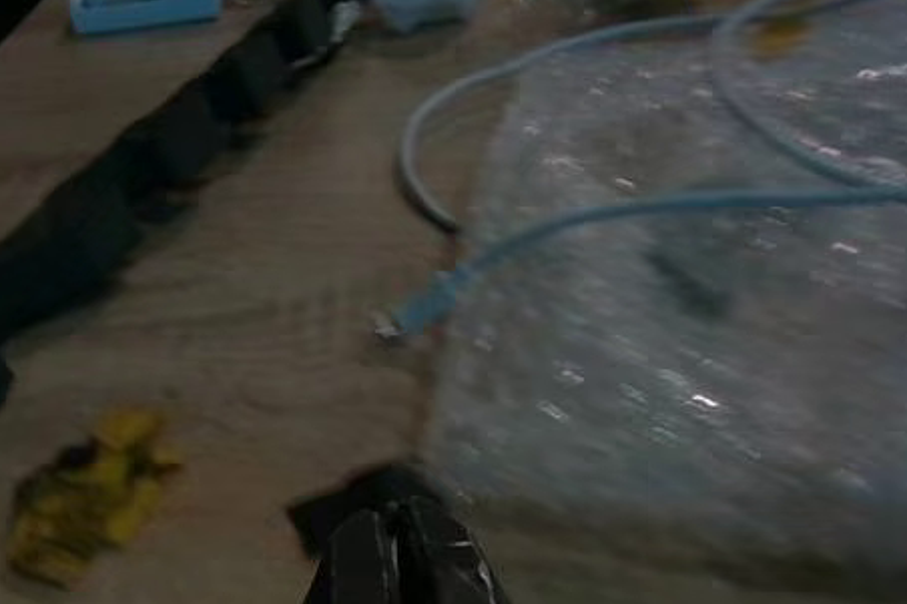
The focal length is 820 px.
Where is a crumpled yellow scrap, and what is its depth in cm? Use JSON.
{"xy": [89, 500], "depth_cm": 17.8}
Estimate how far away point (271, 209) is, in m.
0.270
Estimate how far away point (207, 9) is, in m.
0.420
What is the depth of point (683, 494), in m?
0.150
